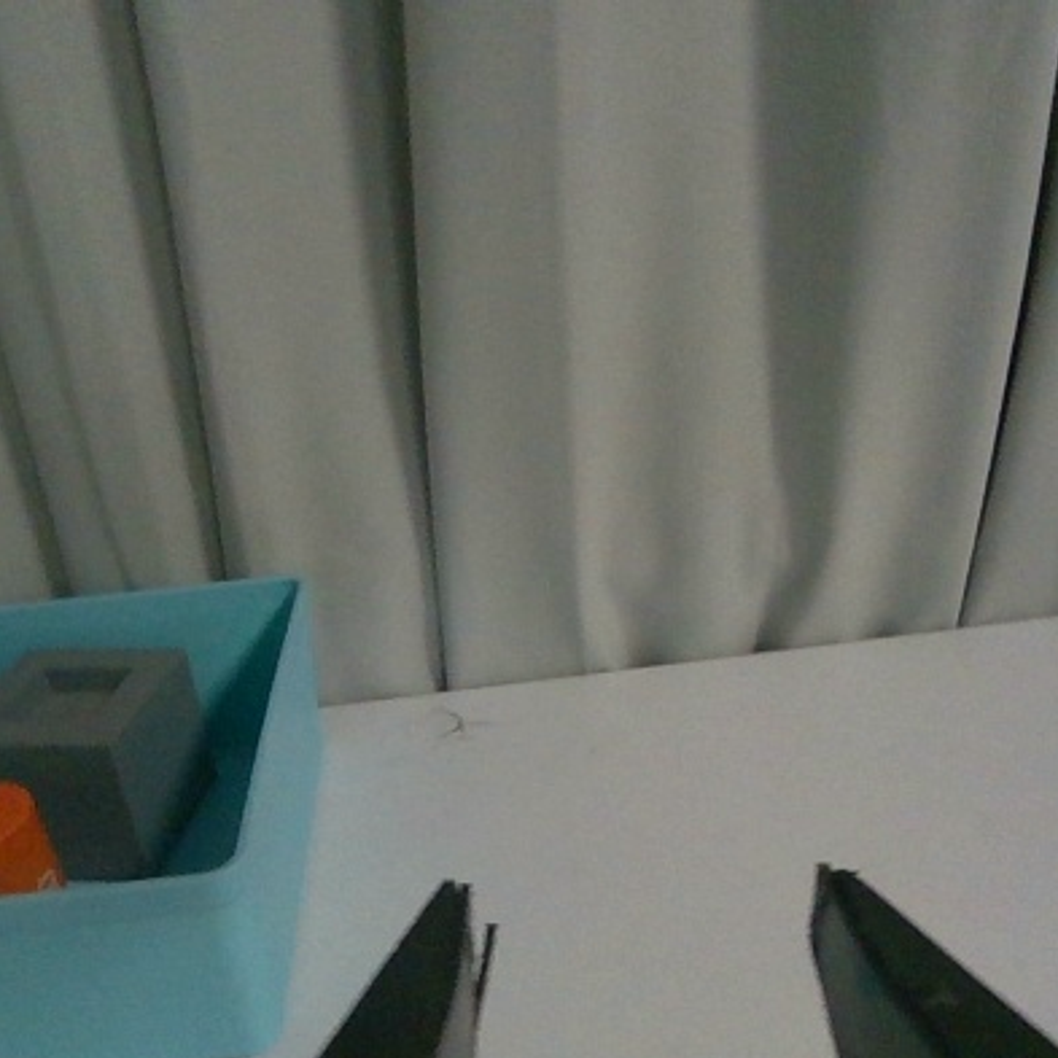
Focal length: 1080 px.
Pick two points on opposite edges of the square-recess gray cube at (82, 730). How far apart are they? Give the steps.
Physical span ≈ 11.5 cm
Edges: (5, 671), (186, 811)
Span in pixels = √((186 - 5)² + (811 - 671)²) = 229 px
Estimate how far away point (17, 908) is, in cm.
36.7
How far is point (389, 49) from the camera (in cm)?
49.0
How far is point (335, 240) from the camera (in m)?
0.518
